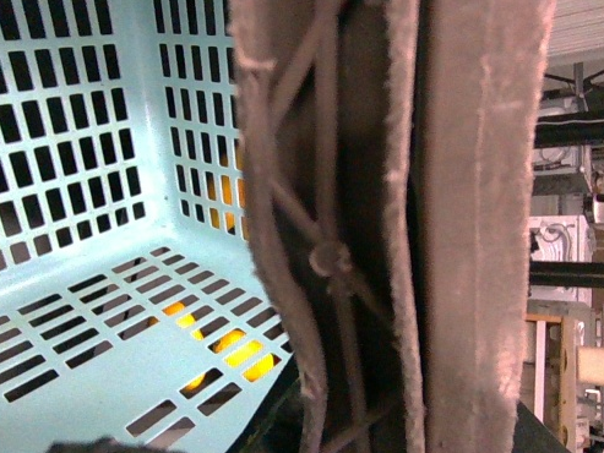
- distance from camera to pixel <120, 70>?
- approx. 32.2 centimeters
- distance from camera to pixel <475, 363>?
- approx. 7.2 centimeters
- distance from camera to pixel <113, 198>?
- approx. 35.1 centimeters
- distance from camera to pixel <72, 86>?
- approx. 30.6 centimeters
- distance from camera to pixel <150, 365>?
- approx. 26.7 centimeters
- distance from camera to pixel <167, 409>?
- approx. 24.9 centimeters
